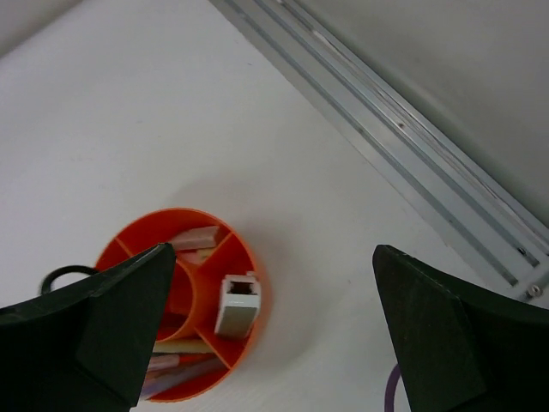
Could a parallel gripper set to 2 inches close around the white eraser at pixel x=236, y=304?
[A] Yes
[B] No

[A] Yes

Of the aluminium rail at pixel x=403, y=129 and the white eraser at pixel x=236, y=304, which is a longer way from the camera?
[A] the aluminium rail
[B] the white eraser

[A] the aluminium rail

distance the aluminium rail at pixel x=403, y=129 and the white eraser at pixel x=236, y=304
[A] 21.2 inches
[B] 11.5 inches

[B] 11.5 inches

